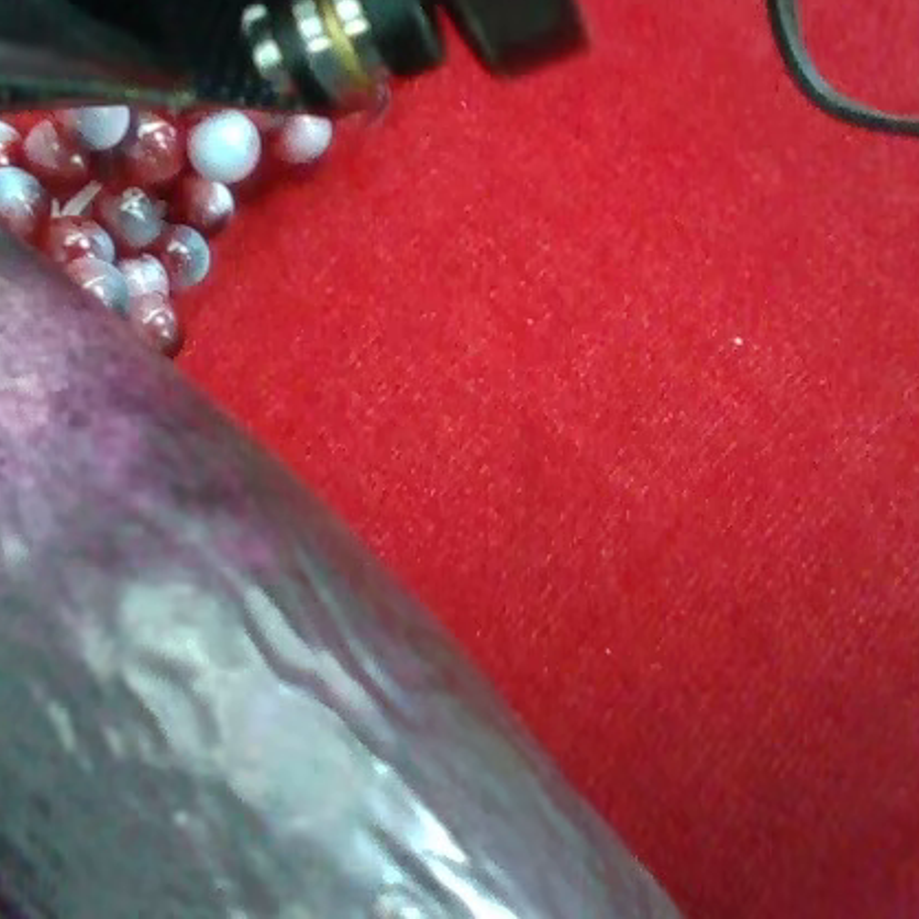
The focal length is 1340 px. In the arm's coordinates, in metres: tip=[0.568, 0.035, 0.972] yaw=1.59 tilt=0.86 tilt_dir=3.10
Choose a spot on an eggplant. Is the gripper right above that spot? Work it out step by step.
Eggplant: at (75, 665)
Where the gripper would land: (383, 915)
Gap right in the picture ≈ -0.028 m
Gap up in the picture ≈ -0.004 m
Picture right, in the arm's axes = (cos(yaw), sin(yaw)) = (cos(1.59), sin(1.59)) = (-0.019, 1.000)
Picture up, in the arm's axes = (-sin(yaw), cos(yaw)) = (-1.000, -0.019)
Move = gap right × picture right + gap up × picture up = -0.028 × (-0.019, 1.000) + (-0.004) × (-1.000, -0.019) = (0.005, -0.028) m
Goal = tip + move = (0.568, 0.035) + (0.005, -0.028) = (0.573, 0.007) m
Length of the move = √(0.005² + (-0.028)²) = 0.028 m
Lined up (within 0.02 m)? 0.028 ≥ 0.02, so no
